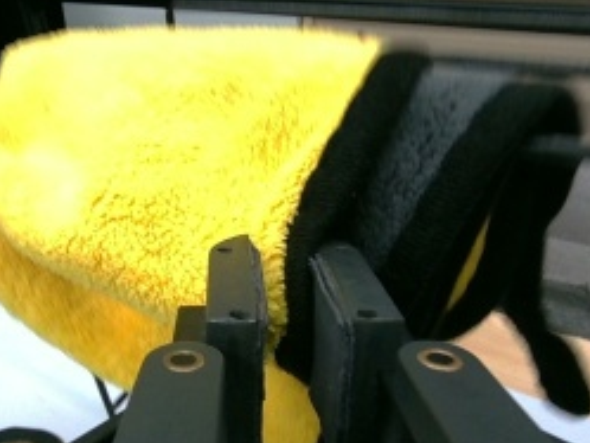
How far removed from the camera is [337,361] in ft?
0.25

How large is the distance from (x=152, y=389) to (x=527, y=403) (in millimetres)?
373

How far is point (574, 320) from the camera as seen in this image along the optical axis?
1.34 meters

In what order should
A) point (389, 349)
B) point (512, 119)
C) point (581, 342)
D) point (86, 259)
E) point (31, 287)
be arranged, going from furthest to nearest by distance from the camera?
point (581, 342) > point (31, 287) > point (86, 259) > point (512, 119) > point (389, 349)

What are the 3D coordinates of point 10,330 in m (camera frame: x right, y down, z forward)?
(-0.250, 0.096, 0.423)

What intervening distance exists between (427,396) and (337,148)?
5.4 cm

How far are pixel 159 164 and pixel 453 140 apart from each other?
74 mm

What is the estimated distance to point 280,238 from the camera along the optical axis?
9.9 cm

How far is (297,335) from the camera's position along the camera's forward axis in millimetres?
94

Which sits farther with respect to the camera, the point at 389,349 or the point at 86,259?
the point at 86,259

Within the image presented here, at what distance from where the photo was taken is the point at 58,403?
362 millimetres

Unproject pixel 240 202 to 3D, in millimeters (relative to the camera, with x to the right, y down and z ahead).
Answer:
(-12, -4, 112)

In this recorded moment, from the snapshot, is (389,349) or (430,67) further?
(430,67)

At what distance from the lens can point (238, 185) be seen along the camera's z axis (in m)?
0.12

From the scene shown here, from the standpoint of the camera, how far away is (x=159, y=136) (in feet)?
0.47

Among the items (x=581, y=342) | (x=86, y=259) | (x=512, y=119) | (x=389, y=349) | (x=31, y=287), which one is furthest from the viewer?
(x=581, y=342)

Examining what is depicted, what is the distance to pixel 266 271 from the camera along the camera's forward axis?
0.323 feet

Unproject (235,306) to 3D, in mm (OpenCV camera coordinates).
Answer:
(-9, 13, 76)

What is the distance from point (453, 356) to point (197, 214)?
6.7cm

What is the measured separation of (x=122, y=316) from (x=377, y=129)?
0.09 metres

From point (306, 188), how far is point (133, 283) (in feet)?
0.15

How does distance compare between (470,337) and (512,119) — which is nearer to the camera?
(512,119)

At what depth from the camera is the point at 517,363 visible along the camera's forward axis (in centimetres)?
41.9
